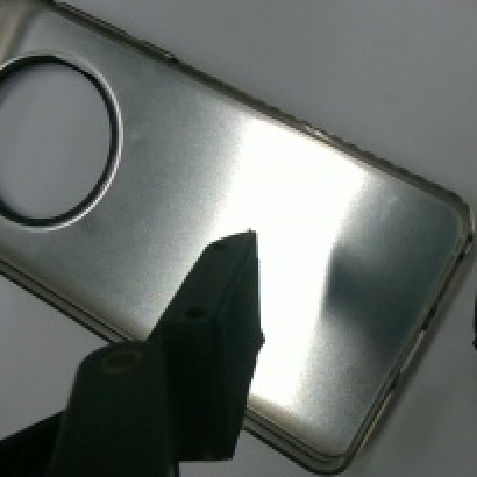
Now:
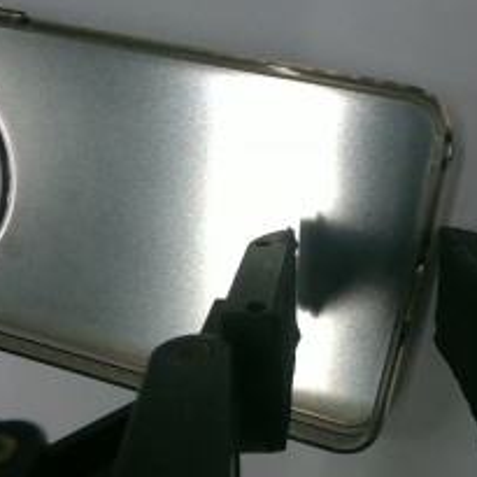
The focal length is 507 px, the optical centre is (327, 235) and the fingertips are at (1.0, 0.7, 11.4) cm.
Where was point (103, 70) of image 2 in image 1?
[215, 112]
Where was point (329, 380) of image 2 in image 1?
[317, 411]
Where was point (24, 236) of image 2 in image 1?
[104, 219]
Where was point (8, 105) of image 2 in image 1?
[131, 118]
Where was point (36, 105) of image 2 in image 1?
[153, 124]
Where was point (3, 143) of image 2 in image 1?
[116, 143]
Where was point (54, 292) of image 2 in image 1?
[111, 271]
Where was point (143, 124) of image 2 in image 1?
[223, 156]
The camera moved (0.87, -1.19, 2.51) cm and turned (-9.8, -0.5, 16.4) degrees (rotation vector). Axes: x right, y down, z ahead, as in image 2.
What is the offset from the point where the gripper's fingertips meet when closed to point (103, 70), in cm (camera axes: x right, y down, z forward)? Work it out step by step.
Match in image 1: (215, 112)
Lens distortion: small
Without the rotation = (215, 112) rotated by (9.8, 0.5, -16.4) degrees = (169, 56)
Parallax in x = 169 - 103 = 66 px
Pixels from centre = 169 - 327 = -158 px
Depth = (focal length * move right - pixels from centre * move ahead) / parallax = (507 * 0.87 - (-158) * 2.51) / 66 = (441.09 - (-396.58)) / 66 = 837.67 / 66 = 12.7 cm
Right of the camera = (x - centre x) * depth / focal length = (103 - 327) * 12.7 / 507 = -5.6 cm
Down from the camera = (y - centre y) * depth / focal length = (70 - 235) * 12.7 / 507 = -4.1 cm
Offset = (right, down, depth) - fingertips = (-5.6, -4.1, 12.7) - (1.0, 0.7, 11.4) = (-6.6, -4.8, 1.3) cm
Between the fingers? no
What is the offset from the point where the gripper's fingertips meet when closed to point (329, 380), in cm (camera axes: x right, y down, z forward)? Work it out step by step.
Match in image 1: (317, 411)
Lens distortion: small
Without the rotation = (317, 411) rotated by (9.8, 0.5, -16.4) degrees = (358, 315)
Parallax in y = 315 - 380 = -65 px
Pixels from centre = 315 - 235 = 80 px
Depth = (focal length * move down - pixels from centre * move ahead) / parallax = (507 * (-1.19) - 80 * 2.51) / (-65) = (-603.33 - 200.8) / (-65) = -804.13 / (-65) = 12.4 cm
Right of the camera = (x - centre x) * depth / focal length = (329 - 327) * 12.4 / 507 = 0.0 cm
Down from the camera = (y - centre y) * depth / focal length = (380 - 235) * 12.4 / 507 = 3.5 cm
Offset = (right, down, depth) - fingertips = (0.0, 3.5, 12.4) - (1.0, 0.7, 11.4) = (-1.0, 2.8, 1.0) cm
Between the fingers? no
